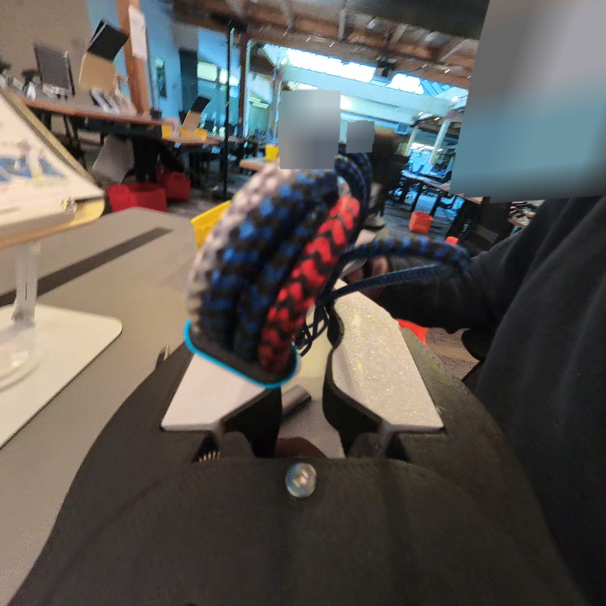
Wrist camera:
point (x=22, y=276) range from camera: 30.1 cm
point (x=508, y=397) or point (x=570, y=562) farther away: point (x=508, y=397)
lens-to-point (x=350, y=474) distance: 5.0 cm
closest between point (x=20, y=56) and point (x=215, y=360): point (x=215, y=360)
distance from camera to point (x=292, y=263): 6.8 cm
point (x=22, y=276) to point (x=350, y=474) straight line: 42.9 cm
